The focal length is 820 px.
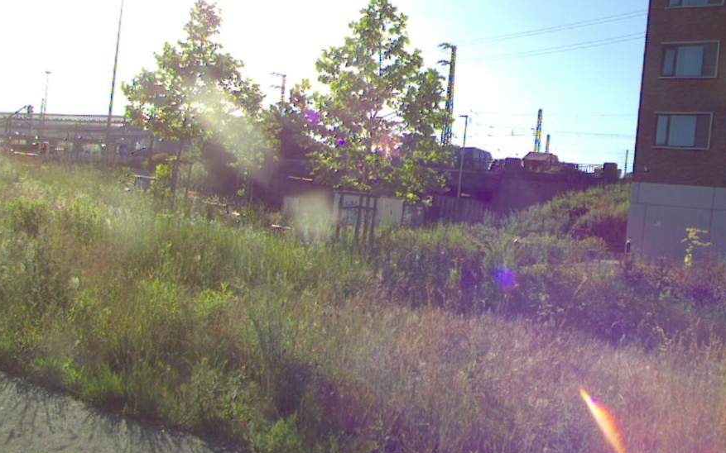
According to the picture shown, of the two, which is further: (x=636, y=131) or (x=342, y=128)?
(x=636, y=131)

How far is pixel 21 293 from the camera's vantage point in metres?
7.50

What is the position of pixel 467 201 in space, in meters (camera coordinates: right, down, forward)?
(8.63, -2.03, 66.75)

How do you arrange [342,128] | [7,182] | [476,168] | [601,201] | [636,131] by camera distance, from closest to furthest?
[342,128] < [7,182] < [636,131] < [601,201] < [476,168]

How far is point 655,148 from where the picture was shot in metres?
35.6

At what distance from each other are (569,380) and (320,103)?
12.0 m

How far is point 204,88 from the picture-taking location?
23.7m

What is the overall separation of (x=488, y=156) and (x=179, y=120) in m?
41.8

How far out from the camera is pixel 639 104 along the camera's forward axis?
36055mm

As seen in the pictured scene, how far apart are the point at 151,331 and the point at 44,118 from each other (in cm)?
5805

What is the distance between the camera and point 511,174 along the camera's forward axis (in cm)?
5725

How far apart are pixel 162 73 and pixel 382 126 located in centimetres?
1099

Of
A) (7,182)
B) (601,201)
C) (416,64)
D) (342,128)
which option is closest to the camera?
(342,128)

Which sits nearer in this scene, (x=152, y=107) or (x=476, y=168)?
(x=152, y=107)

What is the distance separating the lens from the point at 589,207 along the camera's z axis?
48.4 meters

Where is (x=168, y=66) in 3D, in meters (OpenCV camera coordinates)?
(-5.74, -4.58, 24.58)

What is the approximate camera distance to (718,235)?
33879 mm

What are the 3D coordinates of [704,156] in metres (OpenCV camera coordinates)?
(14.72, -2.91, 34.34)

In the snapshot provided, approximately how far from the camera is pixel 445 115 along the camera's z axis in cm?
1739

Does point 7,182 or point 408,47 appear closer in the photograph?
point 408,47

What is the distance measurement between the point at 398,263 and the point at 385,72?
213 inches

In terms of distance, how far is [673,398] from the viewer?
5.10 metres

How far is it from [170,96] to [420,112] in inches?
382
